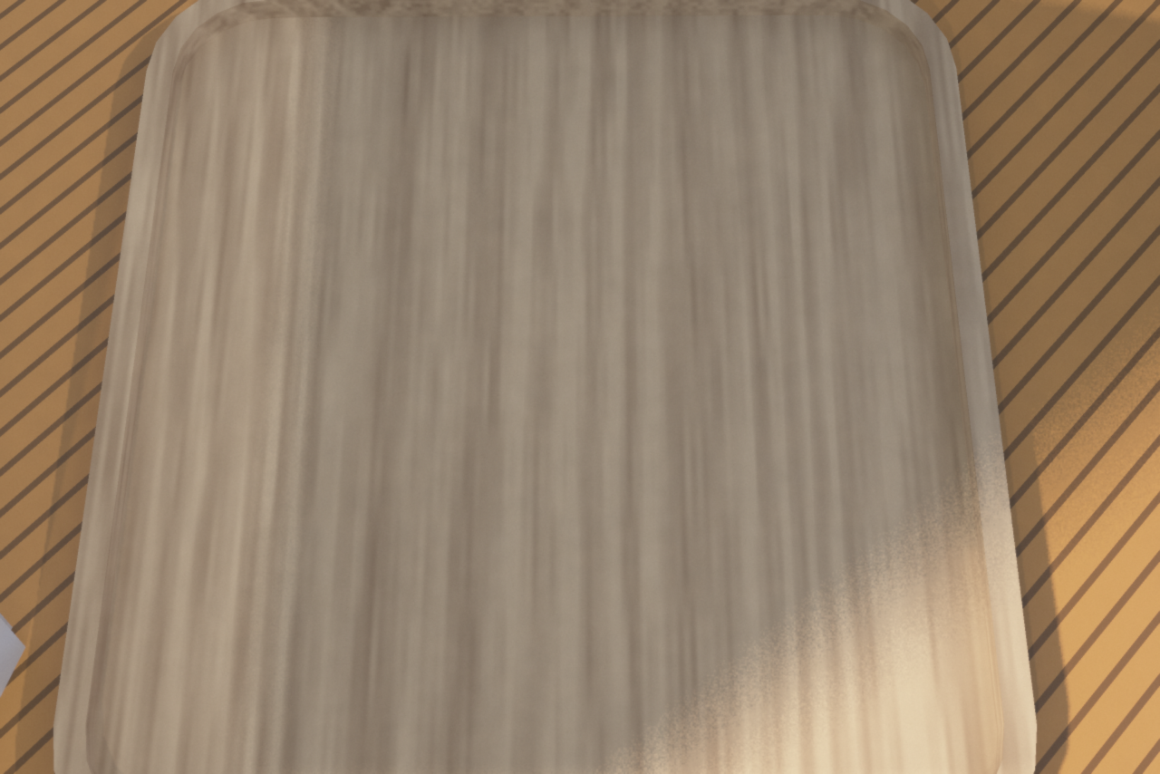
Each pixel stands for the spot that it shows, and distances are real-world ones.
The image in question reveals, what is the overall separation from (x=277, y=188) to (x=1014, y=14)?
219 mm

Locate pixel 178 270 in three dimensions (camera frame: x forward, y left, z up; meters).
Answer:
(0.473, 0.108, 0.031)

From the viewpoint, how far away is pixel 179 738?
0.413 m

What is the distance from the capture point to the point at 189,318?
466mm

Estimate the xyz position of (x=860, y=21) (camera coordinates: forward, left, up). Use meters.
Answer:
(0.510, -0.081, 0.106)

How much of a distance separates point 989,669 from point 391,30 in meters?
0.245

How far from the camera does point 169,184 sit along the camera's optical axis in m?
0.485

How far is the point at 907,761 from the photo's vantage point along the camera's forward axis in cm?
40.9

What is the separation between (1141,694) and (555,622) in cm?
14.1

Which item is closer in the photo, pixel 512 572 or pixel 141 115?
pixel 512 572

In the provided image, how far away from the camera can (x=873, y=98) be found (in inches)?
19.58

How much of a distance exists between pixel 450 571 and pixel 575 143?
13.1 centimetres

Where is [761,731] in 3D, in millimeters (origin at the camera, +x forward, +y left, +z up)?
(413, -43, -81)

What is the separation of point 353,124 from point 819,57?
5.28 inches

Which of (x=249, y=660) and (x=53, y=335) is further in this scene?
(x=53, y=335)

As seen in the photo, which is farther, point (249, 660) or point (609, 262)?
point (609, 262)

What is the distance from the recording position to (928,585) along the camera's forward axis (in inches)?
16.91

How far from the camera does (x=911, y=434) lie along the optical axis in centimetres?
44.8

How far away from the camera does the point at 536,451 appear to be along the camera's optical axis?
1.466 feet

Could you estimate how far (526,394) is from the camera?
1.491ft

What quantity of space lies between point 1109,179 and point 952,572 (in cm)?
13.0
